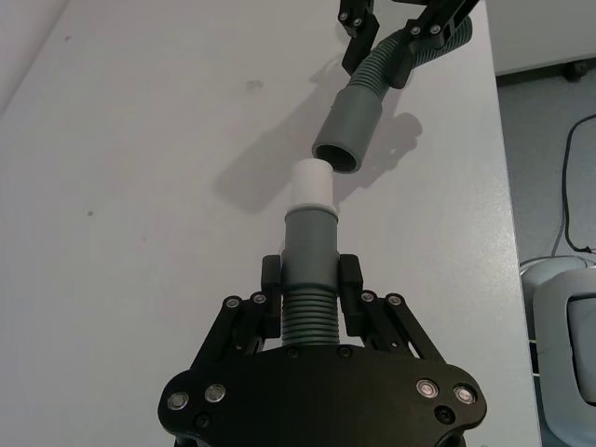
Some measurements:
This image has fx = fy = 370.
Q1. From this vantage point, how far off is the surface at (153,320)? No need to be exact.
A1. Close to 27 centimetres.

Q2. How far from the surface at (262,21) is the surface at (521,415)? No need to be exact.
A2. Roughly 38 centimetres in a straight line.

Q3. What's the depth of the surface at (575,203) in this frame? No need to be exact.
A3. I'd estimate 97 centimetres.

